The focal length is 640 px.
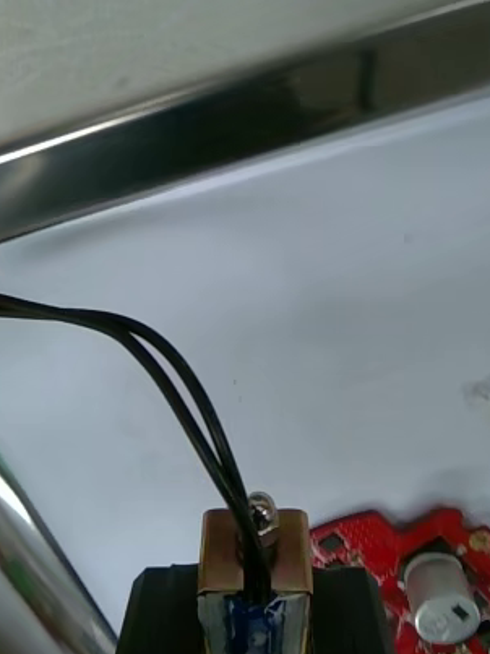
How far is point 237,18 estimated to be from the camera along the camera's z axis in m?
0.107

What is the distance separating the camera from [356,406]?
151 mm

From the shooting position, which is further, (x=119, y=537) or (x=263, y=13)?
(x=119, y=537)

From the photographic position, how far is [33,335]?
0.134 meters

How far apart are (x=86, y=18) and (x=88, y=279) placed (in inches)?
1.92

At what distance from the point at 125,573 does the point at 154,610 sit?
86 millimetres

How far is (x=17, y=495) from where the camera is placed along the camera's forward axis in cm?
15.6

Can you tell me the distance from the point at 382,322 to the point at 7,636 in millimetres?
119

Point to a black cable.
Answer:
[133, 348]

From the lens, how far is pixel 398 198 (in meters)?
0.124

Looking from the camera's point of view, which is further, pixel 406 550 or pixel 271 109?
pixel 406 550

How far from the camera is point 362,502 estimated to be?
168mm

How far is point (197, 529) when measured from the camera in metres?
0.168

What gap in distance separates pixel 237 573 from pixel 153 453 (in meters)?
0.061

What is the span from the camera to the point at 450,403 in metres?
0.152

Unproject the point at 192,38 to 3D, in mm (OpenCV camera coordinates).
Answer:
(-9, -50, 108)

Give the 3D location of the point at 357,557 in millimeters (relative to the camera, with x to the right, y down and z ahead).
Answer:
(30, 61, 172)

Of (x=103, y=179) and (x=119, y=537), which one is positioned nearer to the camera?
(x=103, y=179)
